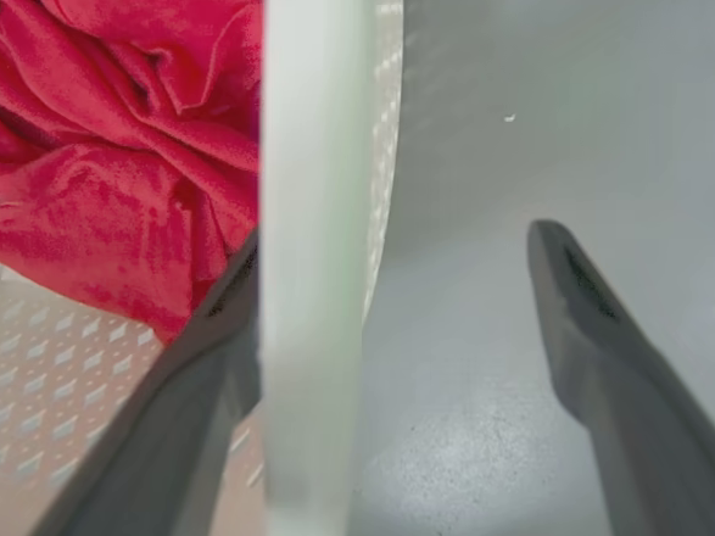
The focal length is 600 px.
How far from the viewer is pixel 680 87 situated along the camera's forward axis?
20.7cm

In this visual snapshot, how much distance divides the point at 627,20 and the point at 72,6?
189mm

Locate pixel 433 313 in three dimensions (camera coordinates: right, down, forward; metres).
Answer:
(0.033, 0.019, 0.266)

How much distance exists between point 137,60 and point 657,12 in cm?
18.2

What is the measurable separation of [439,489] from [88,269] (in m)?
0.191

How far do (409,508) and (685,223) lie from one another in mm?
191

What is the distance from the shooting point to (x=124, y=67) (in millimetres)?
201

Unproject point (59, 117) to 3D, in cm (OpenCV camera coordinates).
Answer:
(-10.1, -5.1, 20.5)

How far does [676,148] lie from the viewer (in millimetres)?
215

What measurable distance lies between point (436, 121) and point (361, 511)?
0.668 feet

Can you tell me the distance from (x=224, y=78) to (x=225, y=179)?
0.112ft

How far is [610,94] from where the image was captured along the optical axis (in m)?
0.214

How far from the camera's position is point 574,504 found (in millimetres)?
289

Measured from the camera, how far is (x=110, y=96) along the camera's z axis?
0.649 feet

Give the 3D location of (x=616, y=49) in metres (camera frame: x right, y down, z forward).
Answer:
(0.094, -0.080, 0.208)

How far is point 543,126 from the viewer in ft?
0.735

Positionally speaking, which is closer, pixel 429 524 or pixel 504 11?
pixel 504 11

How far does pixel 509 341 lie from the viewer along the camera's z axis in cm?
26.3

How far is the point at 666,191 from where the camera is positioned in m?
0.221

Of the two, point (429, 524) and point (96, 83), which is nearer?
point (96, 83)

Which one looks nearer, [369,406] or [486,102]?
[486,102]
